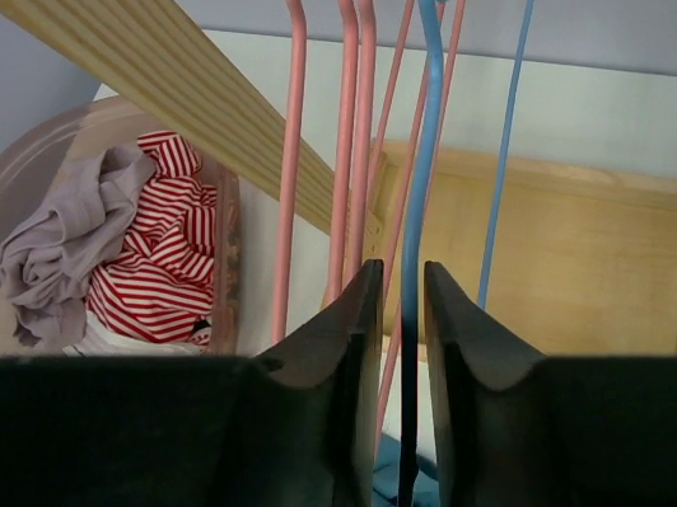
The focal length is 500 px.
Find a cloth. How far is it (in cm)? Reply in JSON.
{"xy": [48, 258], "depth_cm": 52.4}
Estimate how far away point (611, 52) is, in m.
0.61
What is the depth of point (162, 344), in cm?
52.4
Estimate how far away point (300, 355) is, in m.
0.08
